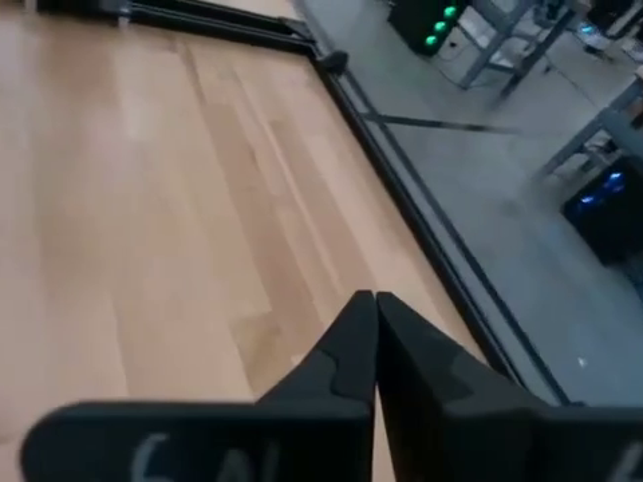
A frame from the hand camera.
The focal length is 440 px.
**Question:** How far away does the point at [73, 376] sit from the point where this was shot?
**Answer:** Estimated at 32.9 centimeters.

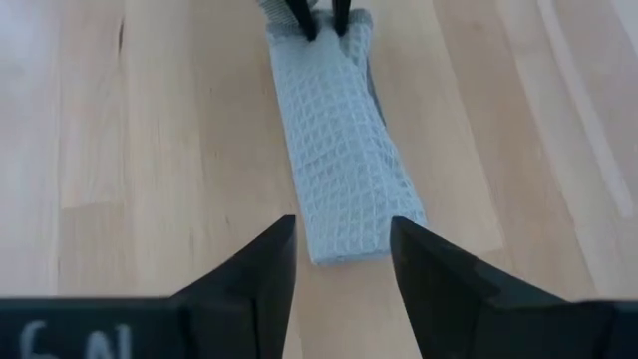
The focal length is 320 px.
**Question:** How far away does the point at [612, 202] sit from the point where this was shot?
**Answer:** Estimated at 21.3 centimeters.

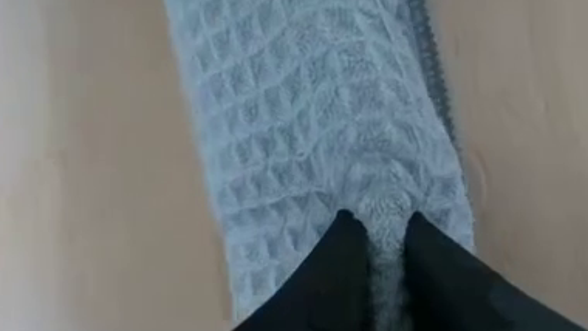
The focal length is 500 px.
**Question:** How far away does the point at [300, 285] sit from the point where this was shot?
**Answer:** Estimated at 7.2 centimeters.

